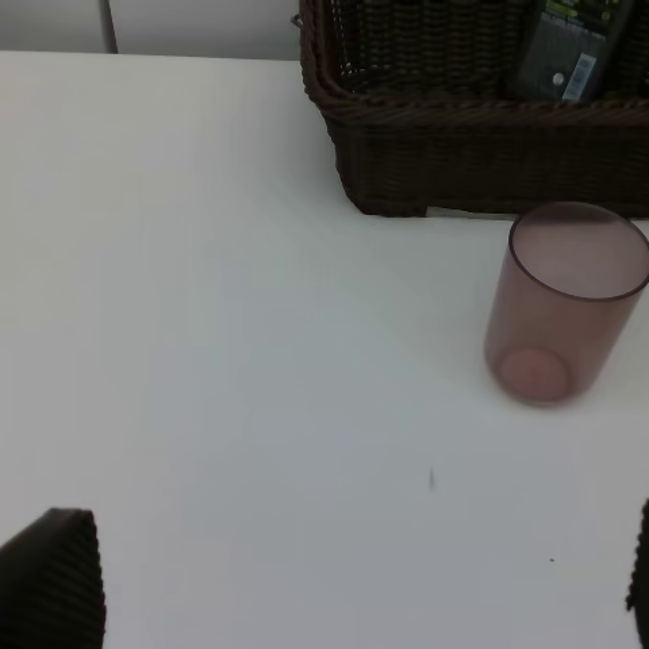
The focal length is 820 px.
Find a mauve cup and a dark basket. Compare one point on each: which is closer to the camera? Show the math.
Mauve cup: pixel (576, 271), depth ≈ 42.4 cm
Dark basket: pixel (406, 75), depth ≈ 63.2 cm
Comparison: 42.4 < 63.2
Closer to the camera: mauve cup
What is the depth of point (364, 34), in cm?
61.4
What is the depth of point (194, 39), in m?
0.674
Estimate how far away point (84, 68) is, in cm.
62.8
